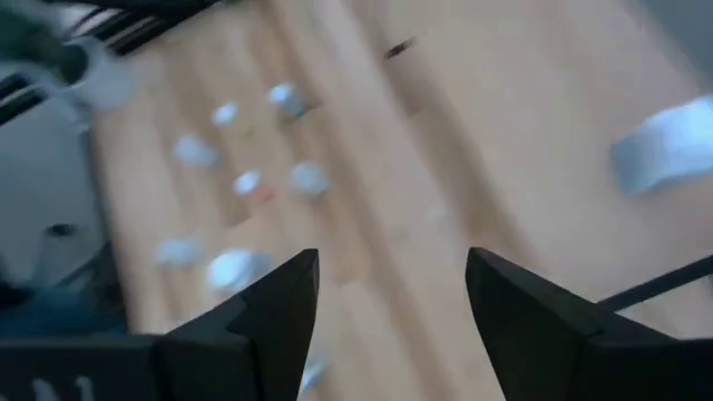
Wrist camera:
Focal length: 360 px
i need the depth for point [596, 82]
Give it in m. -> 0.479 m
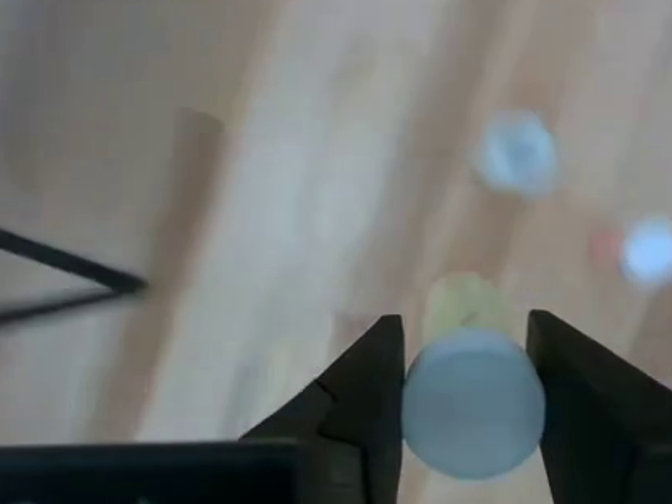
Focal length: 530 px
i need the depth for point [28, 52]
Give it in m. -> 0.335 m
